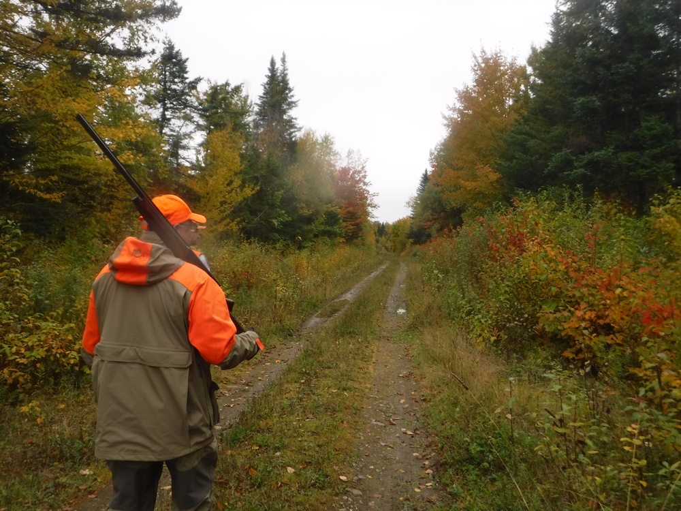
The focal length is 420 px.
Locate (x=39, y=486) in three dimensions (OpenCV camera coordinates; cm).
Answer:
(-266, 204, 371)

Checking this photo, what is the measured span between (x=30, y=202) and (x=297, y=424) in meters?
7.84

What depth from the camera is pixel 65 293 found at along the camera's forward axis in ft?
20.4

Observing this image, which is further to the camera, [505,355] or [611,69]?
[611,69]

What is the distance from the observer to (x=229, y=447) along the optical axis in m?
4.60

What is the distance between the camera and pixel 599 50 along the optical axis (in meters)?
12.5

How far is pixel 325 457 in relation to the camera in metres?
4.48

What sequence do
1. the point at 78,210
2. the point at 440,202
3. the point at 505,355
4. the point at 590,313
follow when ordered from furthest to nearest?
the point at 440,202
the point at 78,210
the point at 505,355
the point at 590,313

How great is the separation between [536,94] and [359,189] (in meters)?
21.1

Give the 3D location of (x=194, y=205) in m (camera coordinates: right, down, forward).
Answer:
(-6.39, -2.19, 18.34)

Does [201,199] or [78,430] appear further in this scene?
[201,199]

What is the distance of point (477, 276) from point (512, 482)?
25.6 feet

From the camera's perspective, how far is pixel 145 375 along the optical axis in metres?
2.18

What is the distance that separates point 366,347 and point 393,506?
5451 millimetres

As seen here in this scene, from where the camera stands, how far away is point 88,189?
10492 millimetres

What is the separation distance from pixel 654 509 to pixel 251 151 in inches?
950

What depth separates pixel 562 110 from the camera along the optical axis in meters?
14.8

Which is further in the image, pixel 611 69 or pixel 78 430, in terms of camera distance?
pixel 611 69

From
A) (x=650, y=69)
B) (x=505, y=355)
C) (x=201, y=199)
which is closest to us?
(x=505, y=355)

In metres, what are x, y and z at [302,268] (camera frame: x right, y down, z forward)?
(-1.58, 0.54, 17.19)

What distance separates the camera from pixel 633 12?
38.7 feet

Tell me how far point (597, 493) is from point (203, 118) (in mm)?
23314

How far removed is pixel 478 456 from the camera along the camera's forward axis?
4.29m
